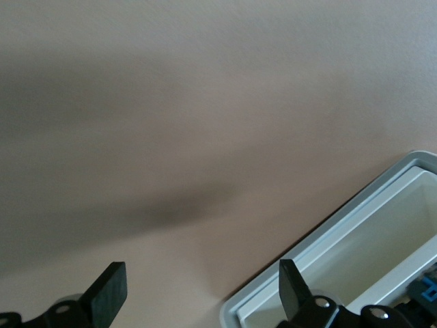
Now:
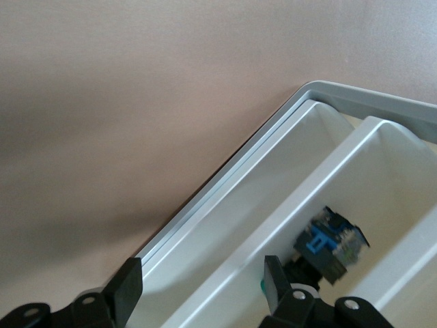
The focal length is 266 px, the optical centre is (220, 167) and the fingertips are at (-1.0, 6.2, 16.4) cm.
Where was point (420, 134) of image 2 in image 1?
out of view
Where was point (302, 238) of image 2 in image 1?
[416, 288]
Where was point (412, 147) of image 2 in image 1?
out of view
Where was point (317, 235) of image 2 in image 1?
[431, 286]
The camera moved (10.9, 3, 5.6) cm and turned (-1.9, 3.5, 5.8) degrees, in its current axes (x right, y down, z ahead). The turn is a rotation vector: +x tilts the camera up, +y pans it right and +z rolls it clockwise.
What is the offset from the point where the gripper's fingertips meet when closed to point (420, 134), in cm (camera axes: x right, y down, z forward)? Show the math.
In image 1: out of view, so can't triangulate
Depth by eye ≈ 16.8 cm
Right of the camera ≈ 12.8 cm
Down from the camera ≈ -2.1 cm
From the fingertips = (right, down, depth) - fingertips = (12.8, -2.1, 16.8) - (-1.0, 6.2, 16.4) = (13.8, -8.3, 0.4) cm
Between the fingers? no
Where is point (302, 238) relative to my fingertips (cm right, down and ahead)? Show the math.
In image 1: (416, 288)
Lens distortion: small
Without the rotation = (416, 288) rotated by (1.9, -3.5, -5.8) degrees = (400, 254)
Parallax in x = 400 - 302 = 98 px
Pixels from centre = 400 - 220 = 180 px
Depth = (focal length * move right - pixels from centre * move ahead) / parallax = (266 * 10.9 - 180 * 5.6) / 98 = (2899.4 - 1008) / 98 = 1891.4 / 98 = 19.3 cm
Right of the camera = (x - centre x) * depth / focal length = (302 - 220) * 19.3 / 266 = 5.9 cm
Down from the camera = (y - centre y) * depth / focal length = (238 - 167) * 19.3 / 266 = 5.2 cm
From the fingertips = (right, down, depth) - fingertips = (5.9, 5.2, 19.3) - (-1.0, 6.2, 16.4) = (6.9, -1.0, 2.9) cm
Between the fingers? no
